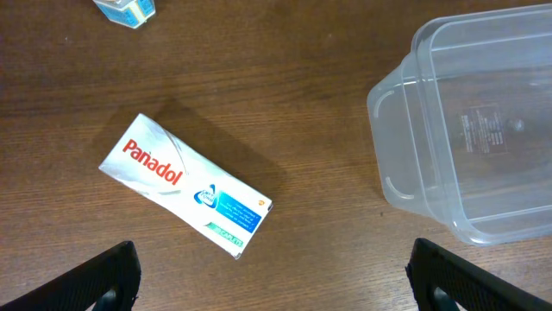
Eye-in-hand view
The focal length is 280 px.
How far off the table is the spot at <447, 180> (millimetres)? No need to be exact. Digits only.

100

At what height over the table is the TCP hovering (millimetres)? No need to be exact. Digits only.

143

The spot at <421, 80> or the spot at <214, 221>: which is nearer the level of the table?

spot at <214, 221>

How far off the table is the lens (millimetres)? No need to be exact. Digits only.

241

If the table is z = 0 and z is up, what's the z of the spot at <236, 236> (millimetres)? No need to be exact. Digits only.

31

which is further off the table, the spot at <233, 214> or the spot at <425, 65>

spot at <425, 65>

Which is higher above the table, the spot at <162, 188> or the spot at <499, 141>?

spot at <162, 188>

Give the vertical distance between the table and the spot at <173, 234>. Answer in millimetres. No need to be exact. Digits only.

0

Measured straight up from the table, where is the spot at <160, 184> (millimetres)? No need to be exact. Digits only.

31

